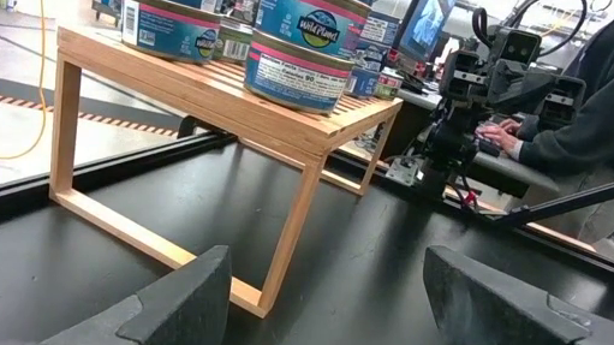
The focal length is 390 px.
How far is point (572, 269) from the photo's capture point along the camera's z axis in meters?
0.64

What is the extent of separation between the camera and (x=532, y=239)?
2.263 ft

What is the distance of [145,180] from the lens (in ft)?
1.58

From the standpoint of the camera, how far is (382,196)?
687mm

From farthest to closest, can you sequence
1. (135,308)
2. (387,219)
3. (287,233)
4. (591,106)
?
(591,106) > (387,219) > (287,233) > (135,308)

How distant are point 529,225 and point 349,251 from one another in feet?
1.52

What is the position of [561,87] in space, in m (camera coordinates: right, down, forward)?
(0.342, -0.114, 0.538)

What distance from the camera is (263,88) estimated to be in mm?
295

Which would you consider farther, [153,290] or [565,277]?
[565,277]

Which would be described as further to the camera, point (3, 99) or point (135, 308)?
point (3, 99)

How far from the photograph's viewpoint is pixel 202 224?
43.1 cm

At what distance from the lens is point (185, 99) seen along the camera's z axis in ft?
0.97

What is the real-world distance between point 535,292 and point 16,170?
8.191ft

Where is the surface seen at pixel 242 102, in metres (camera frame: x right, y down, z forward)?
(-0.047, -0.050, 0.280)

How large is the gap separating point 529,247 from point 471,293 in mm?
697

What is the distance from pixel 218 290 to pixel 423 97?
40.51 inches

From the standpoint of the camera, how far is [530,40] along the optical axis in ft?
1.77

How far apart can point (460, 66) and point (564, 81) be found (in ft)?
0.46

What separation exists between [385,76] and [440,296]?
45.8 cm

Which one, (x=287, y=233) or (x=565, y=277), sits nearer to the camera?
(x=287, y=233)

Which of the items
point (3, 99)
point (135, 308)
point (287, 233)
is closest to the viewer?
point (135, 308)

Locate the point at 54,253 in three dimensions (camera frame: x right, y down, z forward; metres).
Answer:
(-0.214, 0.068, 0.316)

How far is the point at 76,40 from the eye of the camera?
0.32m
